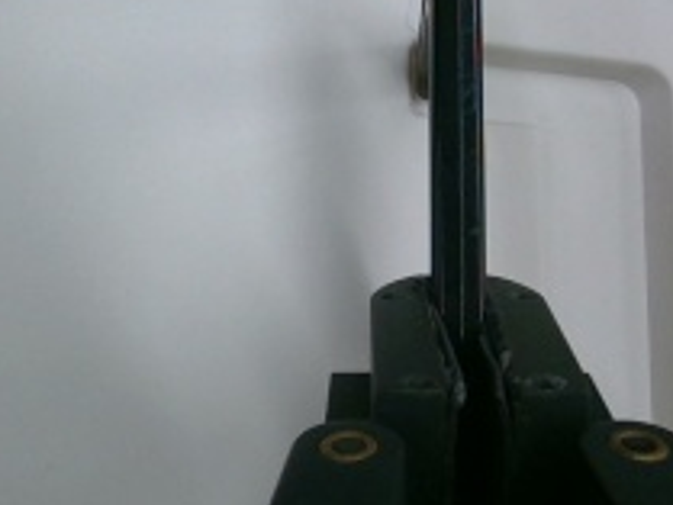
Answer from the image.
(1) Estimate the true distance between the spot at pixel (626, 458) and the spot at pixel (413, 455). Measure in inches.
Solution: 0.9 inches
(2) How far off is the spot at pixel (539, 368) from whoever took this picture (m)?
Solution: 0.079 metres
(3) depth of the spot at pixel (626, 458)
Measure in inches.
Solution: 2.6 inches
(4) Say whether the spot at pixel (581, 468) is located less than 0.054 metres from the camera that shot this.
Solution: No
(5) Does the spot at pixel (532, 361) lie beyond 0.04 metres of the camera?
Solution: Yes
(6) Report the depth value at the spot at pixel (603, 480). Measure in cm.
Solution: 6.4 centimetres
